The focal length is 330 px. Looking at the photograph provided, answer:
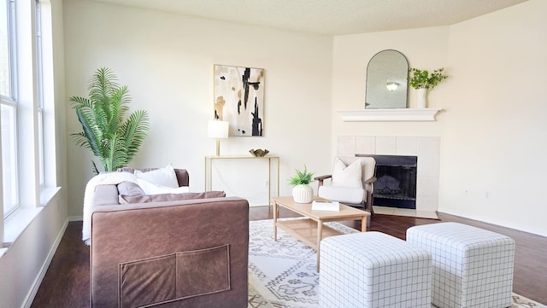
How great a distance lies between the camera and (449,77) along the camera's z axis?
206 inches

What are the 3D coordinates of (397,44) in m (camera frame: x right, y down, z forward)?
(2.05, -1.80, 5.51)

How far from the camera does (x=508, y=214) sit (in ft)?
14.6

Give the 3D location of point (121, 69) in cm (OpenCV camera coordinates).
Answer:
(-210, -117, 462)

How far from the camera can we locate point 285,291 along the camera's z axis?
8.16 ft

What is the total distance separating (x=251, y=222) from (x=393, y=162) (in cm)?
268

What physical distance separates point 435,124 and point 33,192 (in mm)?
5318

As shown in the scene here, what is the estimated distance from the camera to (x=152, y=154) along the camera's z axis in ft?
15.8

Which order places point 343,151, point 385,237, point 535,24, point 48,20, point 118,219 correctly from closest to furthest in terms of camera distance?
point 118,219 < point 385,237 < point 48,20 < point 535,24 < point 343,151

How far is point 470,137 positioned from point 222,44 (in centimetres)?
399

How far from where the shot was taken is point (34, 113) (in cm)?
264

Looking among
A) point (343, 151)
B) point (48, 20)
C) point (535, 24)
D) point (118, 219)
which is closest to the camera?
point (118, 219)

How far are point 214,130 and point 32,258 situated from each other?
277 cm

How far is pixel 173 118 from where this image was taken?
4.94m

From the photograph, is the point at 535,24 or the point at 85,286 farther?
the point at 535,24

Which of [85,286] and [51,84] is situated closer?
[85,286]

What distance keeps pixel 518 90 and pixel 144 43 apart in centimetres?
508

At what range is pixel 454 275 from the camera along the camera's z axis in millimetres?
2170

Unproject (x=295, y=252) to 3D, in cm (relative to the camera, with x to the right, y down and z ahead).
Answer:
(22, 98, 330)

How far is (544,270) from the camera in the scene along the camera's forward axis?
2.96 m

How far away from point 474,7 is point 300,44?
100 inches

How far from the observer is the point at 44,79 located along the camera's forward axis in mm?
3494

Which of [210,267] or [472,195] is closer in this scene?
[210,267]
